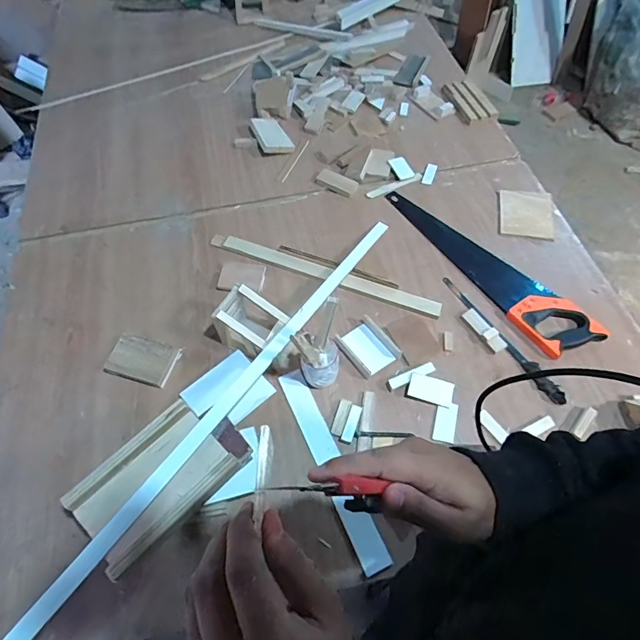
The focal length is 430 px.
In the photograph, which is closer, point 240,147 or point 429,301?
point 429,301

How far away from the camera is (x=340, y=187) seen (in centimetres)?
100.7

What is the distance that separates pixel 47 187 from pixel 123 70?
0.68 metres

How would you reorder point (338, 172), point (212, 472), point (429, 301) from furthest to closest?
point (338, 172) > point (429, 301) > point (212, 472)

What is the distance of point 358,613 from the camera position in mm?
595

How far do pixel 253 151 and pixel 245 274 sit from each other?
15.28 inches

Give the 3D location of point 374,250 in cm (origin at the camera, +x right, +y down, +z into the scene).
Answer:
(11.4, -14.6, 89.5)

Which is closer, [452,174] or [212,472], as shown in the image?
[212,472]

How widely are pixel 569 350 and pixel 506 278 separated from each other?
0.18 m

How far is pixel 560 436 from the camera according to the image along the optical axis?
369 mm

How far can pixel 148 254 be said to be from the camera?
36.67 inches

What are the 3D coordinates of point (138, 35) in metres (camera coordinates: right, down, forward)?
(-0.587, -0.920, 1.381)

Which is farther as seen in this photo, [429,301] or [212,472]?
[429,301]

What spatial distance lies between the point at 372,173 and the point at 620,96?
196.2 cm

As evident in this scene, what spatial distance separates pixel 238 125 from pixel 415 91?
1.638 feet

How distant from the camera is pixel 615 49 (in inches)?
82.13

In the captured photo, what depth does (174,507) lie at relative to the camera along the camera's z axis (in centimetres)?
57.1

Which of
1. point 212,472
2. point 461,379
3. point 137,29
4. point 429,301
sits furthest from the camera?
point 137,29

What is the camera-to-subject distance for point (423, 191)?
99.7 centimetres

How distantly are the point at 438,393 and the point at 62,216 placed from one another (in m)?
0.89

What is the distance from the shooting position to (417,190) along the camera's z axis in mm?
1000

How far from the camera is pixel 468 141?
1.09 m

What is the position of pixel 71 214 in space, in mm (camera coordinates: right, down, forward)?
(-558, -237, 957)
